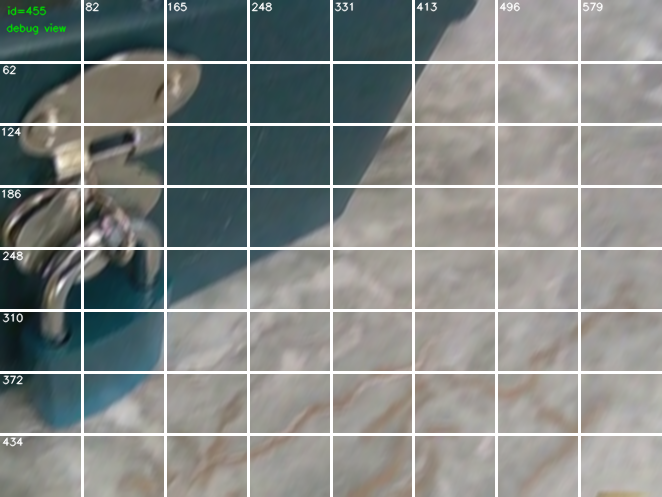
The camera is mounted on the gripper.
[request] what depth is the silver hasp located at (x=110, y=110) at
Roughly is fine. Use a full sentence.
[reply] The depth of the silver hasp located at (x=110, y=110) is 7 cm.
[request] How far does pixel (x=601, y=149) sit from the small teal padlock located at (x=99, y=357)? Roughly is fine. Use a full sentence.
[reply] Between the small teal padlock located at (x=99, y=357) and pixel (x=601, y=149), the distance is 19 cm.
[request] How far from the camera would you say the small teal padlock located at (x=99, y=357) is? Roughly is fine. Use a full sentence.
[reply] The small teal padlock located at (x=99, y=357) appears at a camera distance of 10 cm.
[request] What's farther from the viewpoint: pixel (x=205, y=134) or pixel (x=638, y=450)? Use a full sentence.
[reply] Of pixel (x=205, y=134) and pixel (x=638, y=450), the more remote from the camera is pixel (x=638, y=450).
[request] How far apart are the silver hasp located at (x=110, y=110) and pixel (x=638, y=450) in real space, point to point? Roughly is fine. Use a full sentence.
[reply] The estimated distance from pixel (x=638, y=450) to the silver hasp located at (x=110, y=110) is 14 cm.
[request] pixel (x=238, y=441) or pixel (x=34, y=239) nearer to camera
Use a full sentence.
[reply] Measured from the camera, the closer of pixel (x=238, y=441) and pixel (x=34, y=239) is pixel (x=34, y=239).
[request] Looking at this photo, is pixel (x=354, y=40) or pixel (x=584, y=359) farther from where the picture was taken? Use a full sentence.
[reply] Of pixel (x=354, y=40) and pixel (x=584, y=359), the camera is farther from pixel (x=584, y=359).
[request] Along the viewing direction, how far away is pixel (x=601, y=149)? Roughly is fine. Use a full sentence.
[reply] The camera's distance to pixel (x=601, y=149) comes out to 24 cm.
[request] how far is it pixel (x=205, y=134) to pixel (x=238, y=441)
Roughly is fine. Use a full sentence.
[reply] In the real scene, pixel (x=205, y=134) and pixel (x=238, y=441) are separated by 6 cm, point to point.
